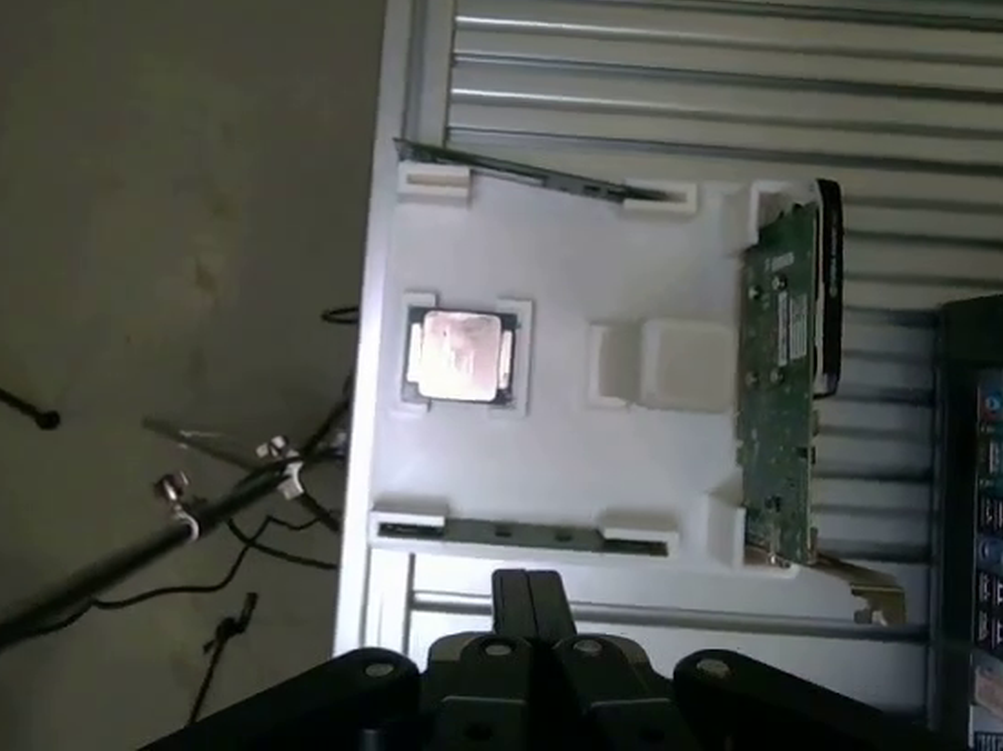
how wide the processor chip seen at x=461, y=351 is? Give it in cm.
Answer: 5.1 centimeters
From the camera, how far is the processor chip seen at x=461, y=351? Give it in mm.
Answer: 343 millimeters
